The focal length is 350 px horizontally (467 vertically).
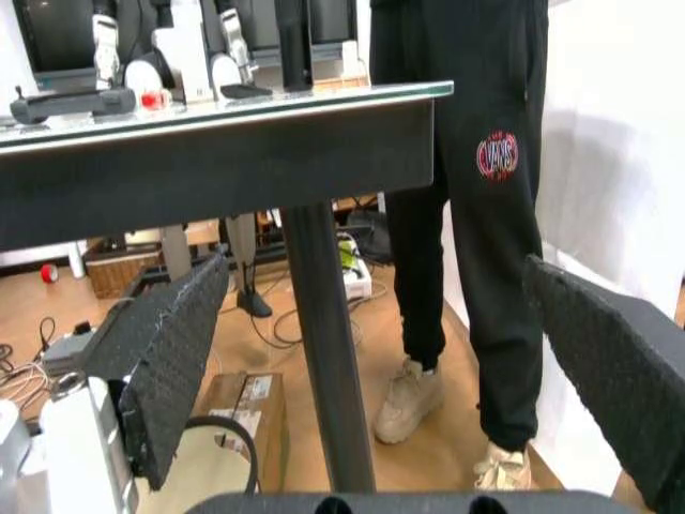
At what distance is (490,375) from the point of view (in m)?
0.749

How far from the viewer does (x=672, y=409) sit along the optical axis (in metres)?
0.071

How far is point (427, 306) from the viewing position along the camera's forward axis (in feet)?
3.393

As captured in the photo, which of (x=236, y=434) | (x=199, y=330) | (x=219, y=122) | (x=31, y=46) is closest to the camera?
(x=199, y=330)

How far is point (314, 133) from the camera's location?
20.5cm

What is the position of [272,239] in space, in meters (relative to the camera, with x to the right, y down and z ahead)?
(-0.409, -0.097, 2.183)

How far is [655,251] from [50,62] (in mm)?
2914

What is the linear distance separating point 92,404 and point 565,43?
3.474 feet

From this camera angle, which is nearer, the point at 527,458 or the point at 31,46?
the point at 527,458

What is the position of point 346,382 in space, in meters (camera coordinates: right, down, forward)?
(0.008, 0.088, 0.333)

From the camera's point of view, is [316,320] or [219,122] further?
[316,320]

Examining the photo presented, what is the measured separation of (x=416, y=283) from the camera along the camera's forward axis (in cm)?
100.5

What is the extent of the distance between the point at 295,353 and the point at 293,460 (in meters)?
0.452

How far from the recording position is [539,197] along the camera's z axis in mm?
938

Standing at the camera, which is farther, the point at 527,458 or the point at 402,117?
the point at 527,458

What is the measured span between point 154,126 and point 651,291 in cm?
85.4

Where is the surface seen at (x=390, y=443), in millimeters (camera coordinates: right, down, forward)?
(157, 411, 1034)

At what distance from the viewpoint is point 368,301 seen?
1.770 m

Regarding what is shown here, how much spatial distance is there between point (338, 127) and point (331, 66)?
2.469 meters

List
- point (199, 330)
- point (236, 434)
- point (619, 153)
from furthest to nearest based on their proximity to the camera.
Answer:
point (619, 153) → point (236, 434) → point (199, 330)

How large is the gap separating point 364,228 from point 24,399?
1.738 meters

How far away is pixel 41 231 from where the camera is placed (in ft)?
0.674

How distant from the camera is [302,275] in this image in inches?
12.01
